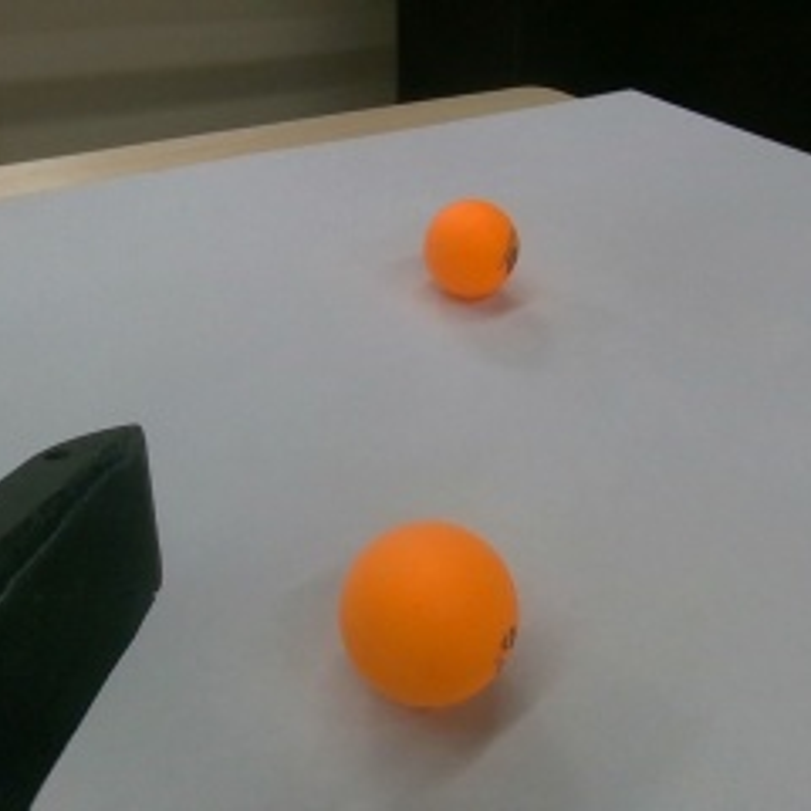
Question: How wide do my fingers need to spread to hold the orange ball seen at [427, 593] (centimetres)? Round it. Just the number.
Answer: 4

